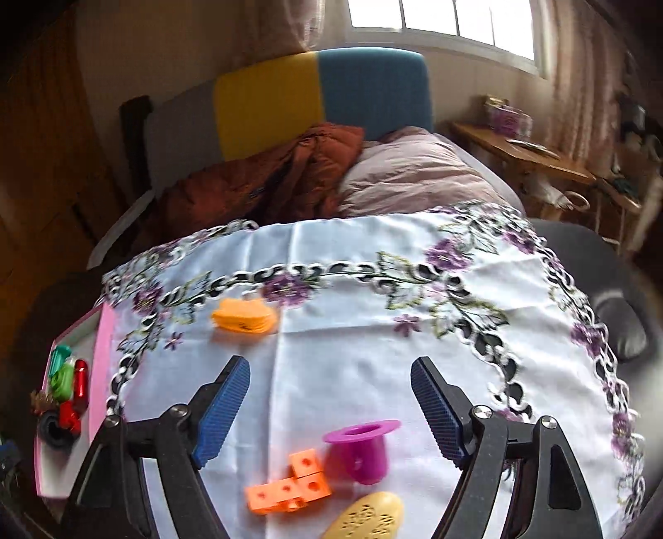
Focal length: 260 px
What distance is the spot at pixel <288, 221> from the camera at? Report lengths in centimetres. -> 56.5
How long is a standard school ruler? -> About 30 centimetres
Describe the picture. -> A black two-fingered gripper with blue pads reaches over small colourful plastic objects, with a pink-edged box to the left and rumpled bedding behind.
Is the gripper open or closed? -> The gripper is open.
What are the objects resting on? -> A white floral tablecloth
